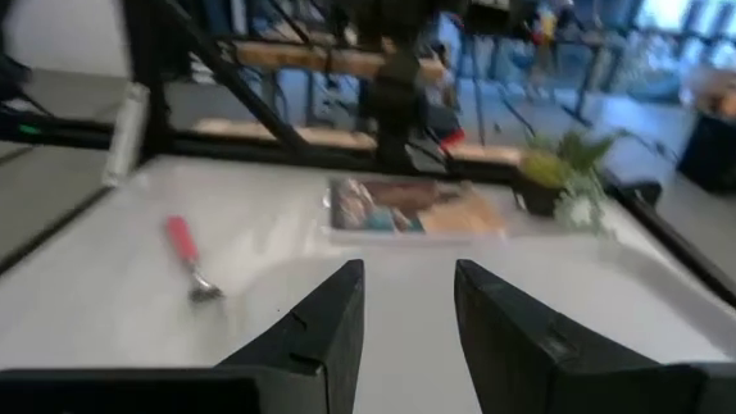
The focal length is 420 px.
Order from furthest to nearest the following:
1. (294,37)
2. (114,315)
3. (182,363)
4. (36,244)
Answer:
(294,37), (36,244), (114,315), (182,363)

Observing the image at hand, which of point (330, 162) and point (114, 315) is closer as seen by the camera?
point (114, 315)

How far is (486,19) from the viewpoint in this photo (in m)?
0.375

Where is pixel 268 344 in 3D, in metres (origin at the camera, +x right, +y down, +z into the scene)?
(-0.015, 0.021, 0.065)

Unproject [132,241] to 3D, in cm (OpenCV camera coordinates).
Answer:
(-24.9, 3.7, 44.7)

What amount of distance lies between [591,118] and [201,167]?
14.873 feet

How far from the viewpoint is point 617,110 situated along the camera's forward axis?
4475 millimetres

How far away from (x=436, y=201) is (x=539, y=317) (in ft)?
1.659

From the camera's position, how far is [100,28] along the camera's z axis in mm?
3375

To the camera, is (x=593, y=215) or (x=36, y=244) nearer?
(x=36, y=244)

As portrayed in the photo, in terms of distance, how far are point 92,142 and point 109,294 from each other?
37.4 cm

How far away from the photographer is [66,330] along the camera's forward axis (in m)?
0.337

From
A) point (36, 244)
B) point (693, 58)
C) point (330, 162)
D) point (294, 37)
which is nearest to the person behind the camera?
point (36, 244)

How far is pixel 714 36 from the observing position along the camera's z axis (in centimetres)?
396.5

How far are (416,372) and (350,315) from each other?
26.9 centimetres

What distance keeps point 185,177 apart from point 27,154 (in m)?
0.251

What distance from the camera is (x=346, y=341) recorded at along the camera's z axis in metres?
0.076

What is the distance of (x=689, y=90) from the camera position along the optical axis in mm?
4200

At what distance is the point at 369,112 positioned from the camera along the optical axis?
0.627m

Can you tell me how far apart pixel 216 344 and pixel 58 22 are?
13.475 ft

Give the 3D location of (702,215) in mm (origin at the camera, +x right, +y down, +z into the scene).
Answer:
(2207, 59, 2652)

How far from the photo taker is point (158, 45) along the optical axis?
58.2cm

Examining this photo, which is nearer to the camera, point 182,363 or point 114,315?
point 182,363
